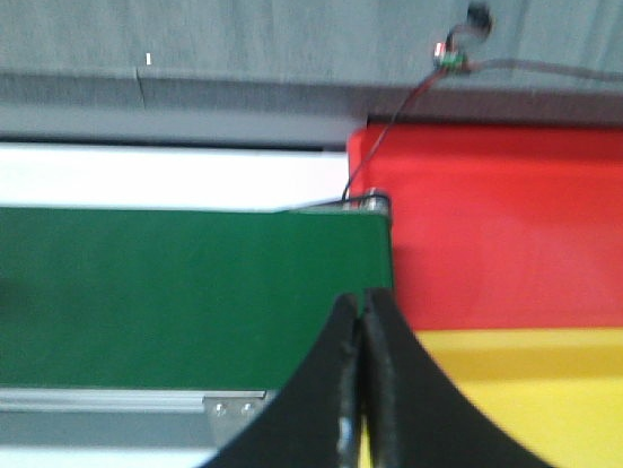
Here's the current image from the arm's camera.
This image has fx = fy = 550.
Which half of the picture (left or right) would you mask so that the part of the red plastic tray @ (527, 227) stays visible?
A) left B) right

A) left

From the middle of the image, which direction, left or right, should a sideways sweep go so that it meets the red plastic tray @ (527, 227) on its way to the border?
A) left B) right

B) right

